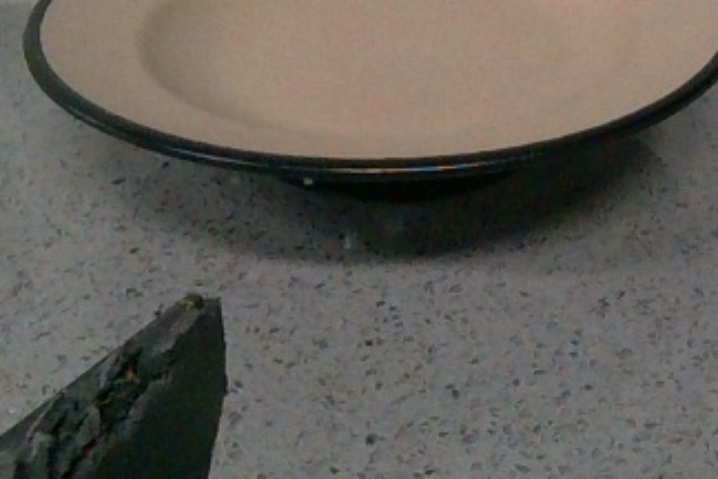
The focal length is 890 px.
<question>With a tolerance of 0.034 m, is the gripper pointed at the plate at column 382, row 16? True or false?</question>
<answer>False</answer>
<question>How much approach distance remains between the fingertips and the plate? In m, please. Tell me briefly.</question>
<answer>0.231 m more.</answer>
